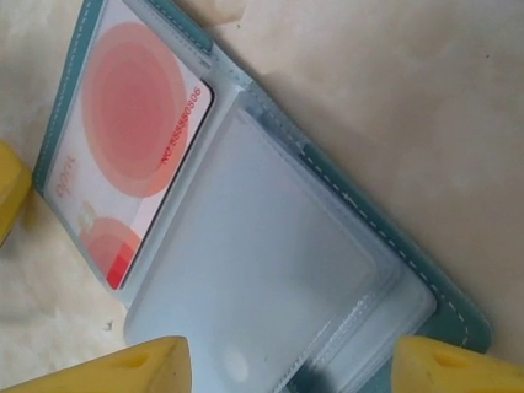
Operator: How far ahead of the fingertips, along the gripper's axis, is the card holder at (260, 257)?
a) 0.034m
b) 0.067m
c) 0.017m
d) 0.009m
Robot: a
